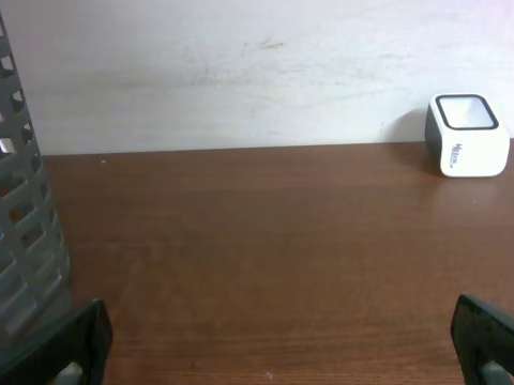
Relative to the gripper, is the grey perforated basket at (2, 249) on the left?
yep
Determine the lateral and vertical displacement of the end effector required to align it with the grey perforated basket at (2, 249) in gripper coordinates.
Move 18.9 centimetres to the left and 6.4 centimetres down.
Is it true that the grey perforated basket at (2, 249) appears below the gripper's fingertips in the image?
Nope.
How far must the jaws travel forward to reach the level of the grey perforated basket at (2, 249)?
12.1 centimetres ahead.
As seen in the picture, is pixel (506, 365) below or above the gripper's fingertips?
In the picture, pixel (506, 365) is below the gripper's fingertips.
